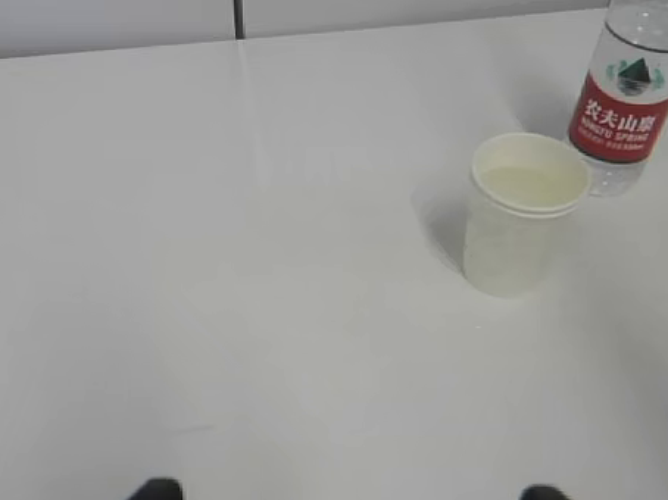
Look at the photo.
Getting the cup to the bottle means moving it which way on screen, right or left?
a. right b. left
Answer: a
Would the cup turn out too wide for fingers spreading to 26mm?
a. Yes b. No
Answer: a
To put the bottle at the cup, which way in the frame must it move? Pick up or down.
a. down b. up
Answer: a
